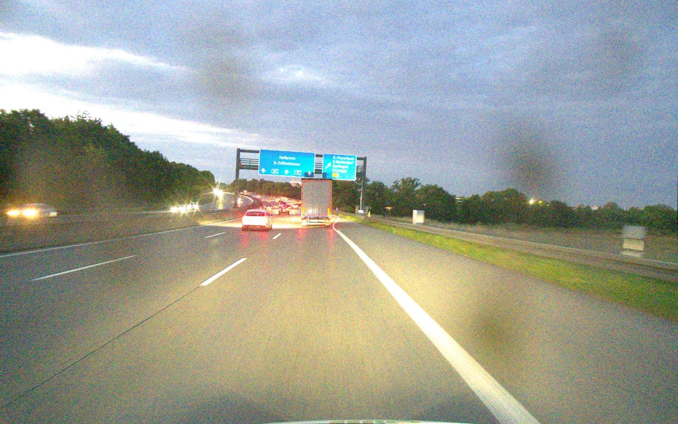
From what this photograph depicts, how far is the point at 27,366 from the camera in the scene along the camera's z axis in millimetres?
5454

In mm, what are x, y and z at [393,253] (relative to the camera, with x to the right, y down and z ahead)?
(1728, 1530, 20149)

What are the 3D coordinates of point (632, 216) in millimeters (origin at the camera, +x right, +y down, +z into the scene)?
(5431, 143, 10738)

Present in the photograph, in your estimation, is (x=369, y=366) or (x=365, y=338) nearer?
(x=369, y=366)

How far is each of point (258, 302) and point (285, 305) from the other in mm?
530

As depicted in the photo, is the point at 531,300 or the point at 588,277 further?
the point at 588,277

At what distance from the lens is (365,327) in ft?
24.8

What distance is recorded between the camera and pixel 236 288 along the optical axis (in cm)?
1131

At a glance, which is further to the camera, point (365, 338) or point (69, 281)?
point (69, 281)

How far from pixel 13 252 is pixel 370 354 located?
16.5 meters

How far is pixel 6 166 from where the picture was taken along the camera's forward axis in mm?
68354

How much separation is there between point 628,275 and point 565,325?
9.99 ft

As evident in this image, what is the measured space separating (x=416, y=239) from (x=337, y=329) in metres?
23.4

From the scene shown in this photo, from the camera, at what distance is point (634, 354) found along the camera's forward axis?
20.4 feet

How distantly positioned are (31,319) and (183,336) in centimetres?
252

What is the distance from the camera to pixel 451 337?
699cm

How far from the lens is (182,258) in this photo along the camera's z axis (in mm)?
17697

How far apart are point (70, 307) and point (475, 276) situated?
8.84 metres

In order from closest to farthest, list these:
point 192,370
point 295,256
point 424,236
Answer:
1. point 192,370
2. point 295,256
3. point 424,236

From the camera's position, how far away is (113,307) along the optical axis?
878cm

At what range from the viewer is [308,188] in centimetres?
4600

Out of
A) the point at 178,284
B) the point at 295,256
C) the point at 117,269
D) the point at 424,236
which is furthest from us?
the point at 424,236

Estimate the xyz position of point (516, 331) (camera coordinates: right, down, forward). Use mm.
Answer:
(2226, 1519, 7364)
